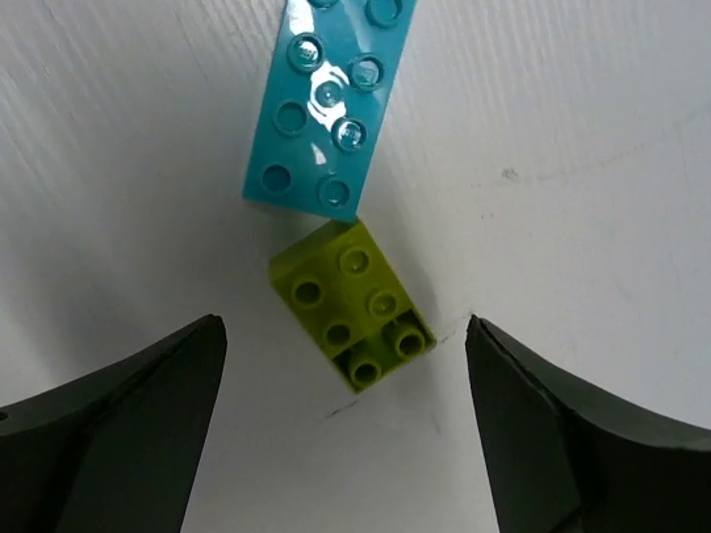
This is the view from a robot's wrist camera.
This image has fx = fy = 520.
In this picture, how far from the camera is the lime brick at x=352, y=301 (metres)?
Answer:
0.152 metres.
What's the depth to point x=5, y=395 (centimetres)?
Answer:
16.1 centimetres.
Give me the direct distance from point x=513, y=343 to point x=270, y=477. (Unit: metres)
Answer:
0.115 metres.
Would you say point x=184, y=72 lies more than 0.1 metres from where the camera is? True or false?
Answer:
True.
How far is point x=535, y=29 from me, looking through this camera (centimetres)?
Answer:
15.4 centimetres.
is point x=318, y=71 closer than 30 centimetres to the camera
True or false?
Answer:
True.
